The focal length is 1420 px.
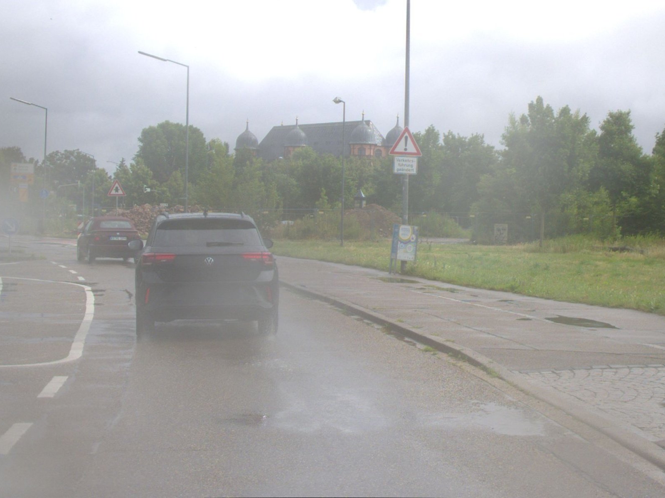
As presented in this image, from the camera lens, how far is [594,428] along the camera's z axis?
10.3 meters

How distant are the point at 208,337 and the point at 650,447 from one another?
8241 millimetres

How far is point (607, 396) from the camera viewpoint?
468 inches

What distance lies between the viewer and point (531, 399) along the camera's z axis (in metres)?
11.9

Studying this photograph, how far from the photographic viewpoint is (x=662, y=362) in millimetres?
13882

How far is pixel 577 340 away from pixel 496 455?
6906mm

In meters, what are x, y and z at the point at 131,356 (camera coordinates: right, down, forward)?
(-2.34, 1.24, 16.54)

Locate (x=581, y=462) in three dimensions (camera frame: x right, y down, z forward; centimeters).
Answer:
(153, 130, 877)

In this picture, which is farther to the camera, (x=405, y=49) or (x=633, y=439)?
(x=405, y=49)

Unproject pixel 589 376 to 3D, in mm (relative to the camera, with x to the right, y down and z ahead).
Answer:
(2347, 1158, 13065)

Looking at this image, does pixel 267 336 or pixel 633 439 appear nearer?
pixel 633 439

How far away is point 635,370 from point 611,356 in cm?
84

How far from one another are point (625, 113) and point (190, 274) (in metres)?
60.6

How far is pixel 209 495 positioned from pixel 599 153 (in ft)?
191

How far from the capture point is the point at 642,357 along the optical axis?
14131 mm

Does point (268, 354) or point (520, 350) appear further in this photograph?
point (268, 354)

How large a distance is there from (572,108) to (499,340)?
4976 centimetres

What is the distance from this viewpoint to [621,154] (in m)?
74.0

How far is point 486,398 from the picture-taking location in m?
12.1

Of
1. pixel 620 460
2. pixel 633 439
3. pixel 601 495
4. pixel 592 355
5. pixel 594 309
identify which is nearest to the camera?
pixel 601 495

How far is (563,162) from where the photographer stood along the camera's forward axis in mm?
63272

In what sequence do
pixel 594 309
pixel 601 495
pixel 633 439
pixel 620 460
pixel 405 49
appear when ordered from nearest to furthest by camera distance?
pixel 601 495 < pixel 620 460 < pixel 633 439 < pixel 594 309 < pixel 405 49

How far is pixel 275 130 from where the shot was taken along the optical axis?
35.9 meters
